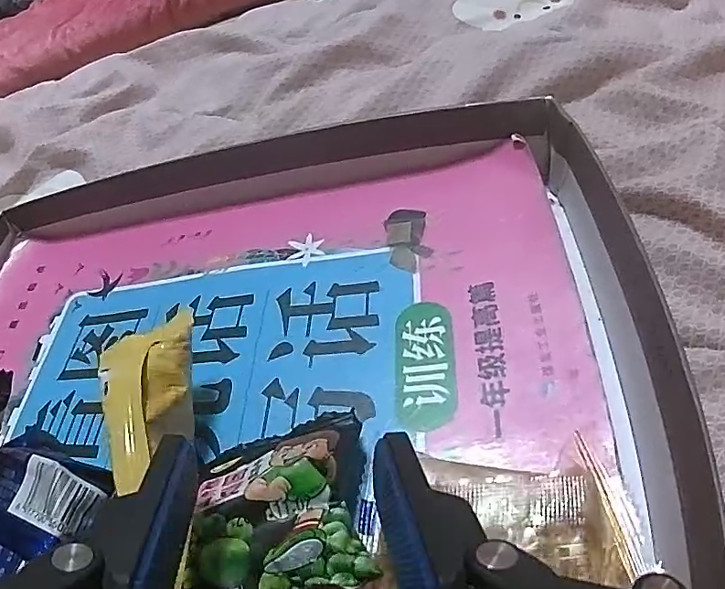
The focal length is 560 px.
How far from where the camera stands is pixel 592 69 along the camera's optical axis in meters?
0.26

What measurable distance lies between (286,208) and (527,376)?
0.14m

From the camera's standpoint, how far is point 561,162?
0.22m

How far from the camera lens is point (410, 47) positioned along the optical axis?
0.34 m

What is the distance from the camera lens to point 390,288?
0.687 feet

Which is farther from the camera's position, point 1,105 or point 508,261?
point 1,105

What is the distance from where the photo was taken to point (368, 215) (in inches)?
9.54

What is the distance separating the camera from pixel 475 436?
160 mm

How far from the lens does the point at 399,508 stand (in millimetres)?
96

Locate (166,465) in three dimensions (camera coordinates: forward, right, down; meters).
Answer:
(0.101, -0.038, 0.033)

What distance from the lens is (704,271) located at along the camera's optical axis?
17.4 cm

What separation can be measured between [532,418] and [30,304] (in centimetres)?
24.3

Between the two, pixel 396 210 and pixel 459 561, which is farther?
pixel 396 210

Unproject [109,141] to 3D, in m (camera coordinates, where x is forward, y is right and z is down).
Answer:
(0.348, -0.171, -0.107)

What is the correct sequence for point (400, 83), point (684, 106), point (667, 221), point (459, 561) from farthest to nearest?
1. point (400, 83)
2. point (684, 106)
3. point (667, 221)
4. point (459, 561)

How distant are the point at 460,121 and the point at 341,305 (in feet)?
0.34

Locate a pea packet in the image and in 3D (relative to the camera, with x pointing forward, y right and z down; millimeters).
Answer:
(285,515), at (118, -16, 50)

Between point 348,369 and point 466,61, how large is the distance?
0.657 feet
